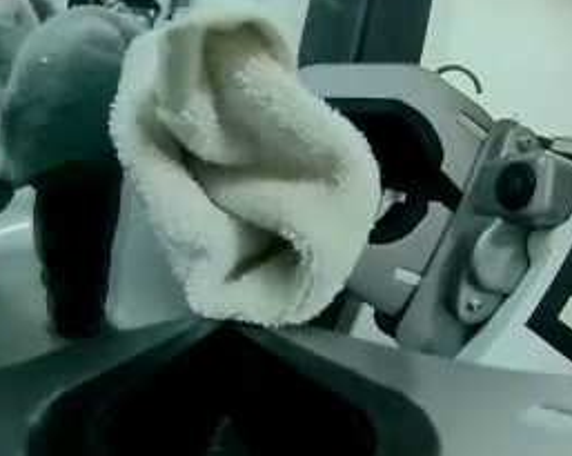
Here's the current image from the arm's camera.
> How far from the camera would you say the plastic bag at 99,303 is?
This image doesn't seem to have a plastic bag in it.
